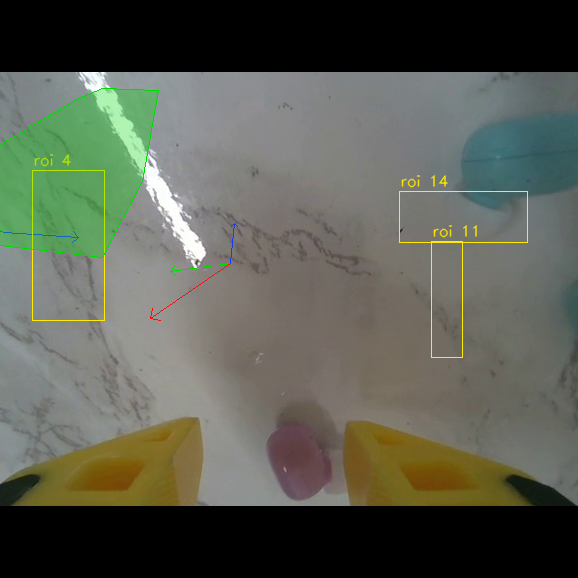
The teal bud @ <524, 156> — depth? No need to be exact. Its depth is about 6 centimeters.
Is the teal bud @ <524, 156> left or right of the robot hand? Should be right.
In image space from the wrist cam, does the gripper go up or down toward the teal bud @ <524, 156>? The answer is up.
